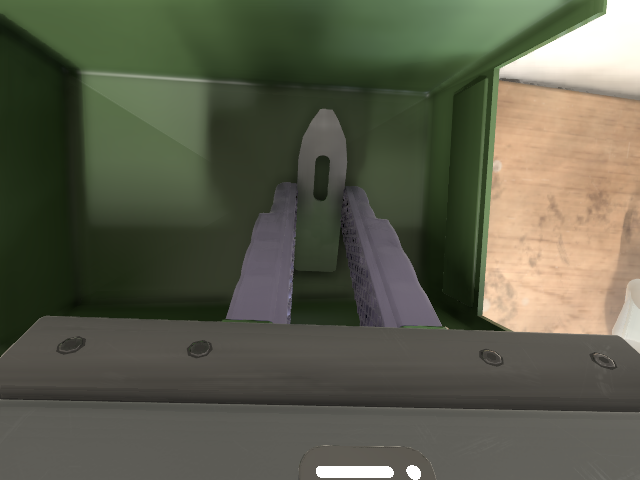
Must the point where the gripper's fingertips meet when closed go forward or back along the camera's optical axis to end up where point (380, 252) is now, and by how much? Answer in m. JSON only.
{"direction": "back", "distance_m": 0.074}

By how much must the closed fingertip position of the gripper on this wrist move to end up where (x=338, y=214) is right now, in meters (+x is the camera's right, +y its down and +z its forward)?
(0.011, 0.006, 0.001)

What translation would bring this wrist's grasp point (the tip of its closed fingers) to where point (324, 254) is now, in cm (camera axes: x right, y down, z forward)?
(0.3, 2.9, 1.3)

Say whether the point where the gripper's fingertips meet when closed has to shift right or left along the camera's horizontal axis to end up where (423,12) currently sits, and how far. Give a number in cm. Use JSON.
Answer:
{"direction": "right", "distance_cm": 4.1}

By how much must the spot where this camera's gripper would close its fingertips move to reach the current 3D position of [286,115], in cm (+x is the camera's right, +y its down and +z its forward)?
(-2.1, -5.8, 2.2)

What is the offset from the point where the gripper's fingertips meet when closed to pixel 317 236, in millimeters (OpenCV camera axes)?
(-1, 18, 7)

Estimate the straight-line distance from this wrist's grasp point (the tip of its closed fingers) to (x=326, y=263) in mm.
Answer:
38

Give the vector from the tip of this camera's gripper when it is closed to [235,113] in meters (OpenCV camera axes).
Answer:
(-0.052, -0.058, 0.017)

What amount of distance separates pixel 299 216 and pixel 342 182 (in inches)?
1.23

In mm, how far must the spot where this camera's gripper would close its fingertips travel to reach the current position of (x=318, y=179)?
35

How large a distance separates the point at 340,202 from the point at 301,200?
2.2cm

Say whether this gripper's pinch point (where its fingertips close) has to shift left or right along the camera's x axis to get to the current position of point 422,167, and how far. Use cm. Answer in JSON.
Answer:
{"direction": "right", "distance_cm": 7.0}

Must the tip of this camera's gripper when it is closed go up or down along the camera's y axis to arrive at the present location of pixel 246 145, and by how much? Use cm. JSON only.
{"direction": "up", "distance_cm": 3.9}

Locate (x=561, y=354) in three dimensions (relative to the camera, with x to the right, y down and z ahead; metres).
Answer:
(0.051, 0.024, 0.077)

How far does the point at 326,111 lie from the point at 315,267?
0.091 m

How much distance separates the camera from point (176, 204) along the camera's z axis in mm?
225

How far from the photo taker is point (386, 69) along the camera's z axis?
0.204 meters

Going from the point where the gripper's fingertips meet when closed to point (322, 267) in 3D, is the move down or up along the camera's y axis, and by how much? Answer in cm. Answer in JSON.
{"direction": "down", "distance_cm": 3.7}

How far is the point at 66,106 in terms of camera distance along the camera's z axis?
8.20 inches

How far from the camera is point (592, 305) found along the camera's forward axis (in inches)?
11.31
